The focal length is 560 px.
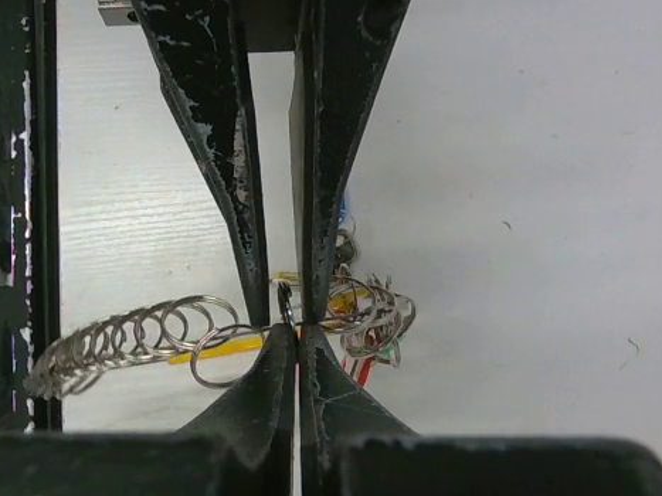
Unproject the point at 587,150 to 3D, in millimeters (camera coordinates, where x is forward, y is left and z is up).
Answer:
(325, -147, 55)

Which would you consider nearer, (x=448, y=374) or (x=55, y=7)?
(x=448, y=374)

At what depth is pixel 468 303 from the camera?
301 mm

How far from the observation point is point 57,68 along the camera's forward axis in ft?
1.009

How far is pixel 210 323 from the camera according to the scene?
289 millimetres

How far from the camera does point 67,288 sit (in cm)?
28.4

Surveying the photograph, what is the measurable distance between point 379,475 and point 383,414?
5.5cm

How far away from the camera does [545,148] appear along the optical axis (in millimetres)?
323

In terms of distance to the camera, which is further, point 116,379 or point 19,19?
point 19,19

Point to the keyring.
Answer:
[122, 342]

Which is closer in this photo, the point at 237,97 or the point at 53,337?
the point at 237,97

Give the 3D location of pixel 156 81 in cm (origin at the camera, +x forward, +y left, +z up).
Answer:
(31.1, 9.9, 9.4)

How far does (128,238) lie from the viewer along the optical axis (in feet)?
0.958

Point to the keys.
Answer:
(374, 313)

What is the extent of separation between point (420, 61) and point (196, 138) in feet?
0.805

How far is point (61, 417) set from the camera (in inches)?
10.71

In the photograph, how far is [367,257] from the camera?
301mm

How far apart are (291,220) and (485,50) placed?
0.153m

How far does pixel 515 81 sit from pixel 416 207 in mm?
98
